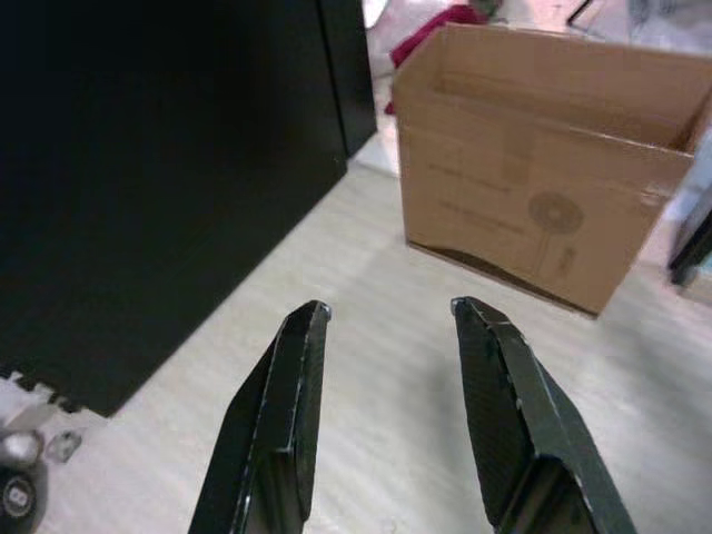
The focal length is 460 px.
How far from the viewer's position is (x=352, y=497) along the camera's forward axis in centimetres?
72.4

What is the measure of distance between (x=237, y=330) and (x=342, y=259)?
0.270m

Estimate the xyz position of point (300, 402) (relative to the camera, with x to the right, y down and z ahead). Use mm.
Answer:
(-10, 23, 75)

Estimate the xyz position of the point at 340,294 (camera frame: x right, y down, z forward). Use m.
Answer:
(-0.040, 0.063, 0.954)

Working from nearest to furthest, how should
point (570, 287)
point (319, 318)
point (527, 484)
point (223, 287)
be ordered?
1. point (527, 484)
2. point (319, 318)
3. point (570, 287)
4. point (223, 287)

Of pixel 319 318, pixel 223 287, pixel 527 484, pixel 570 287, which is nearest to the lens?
pixel 527 484

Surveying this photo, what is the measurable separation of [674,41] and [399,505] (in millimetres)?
978

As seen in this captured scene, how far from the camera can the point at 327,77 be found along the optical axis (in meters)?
0.988

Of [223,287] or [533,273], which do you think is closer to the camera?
[533,273]

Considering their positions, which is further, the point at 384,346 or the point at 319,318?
the point at 384,346

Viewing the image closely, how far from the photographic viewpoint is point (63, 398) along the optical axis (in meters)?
0.815

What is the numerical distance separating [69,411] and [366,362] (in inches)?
21.94

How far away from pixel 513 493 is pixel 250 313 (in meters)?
0.919

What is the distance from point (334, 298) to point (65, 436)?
554 mm

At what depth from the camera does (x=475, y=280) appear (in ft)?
3.075

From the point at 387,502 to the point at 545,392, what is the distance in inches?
28.89

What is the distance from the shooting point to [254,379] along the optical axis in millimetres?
80

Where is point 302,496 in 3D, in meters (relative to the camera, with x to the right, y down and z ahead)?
(-0.010, 0.038, 0.075)

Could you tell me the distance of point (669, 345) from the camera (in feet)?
2.699

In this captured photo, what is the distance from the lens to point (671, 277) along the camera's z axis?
878 millimetres

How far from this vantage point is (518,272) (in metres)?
0.858

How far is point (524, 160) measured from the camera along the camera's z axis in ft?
2.189

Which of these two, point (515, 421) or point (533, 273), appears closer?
point (515, 421)
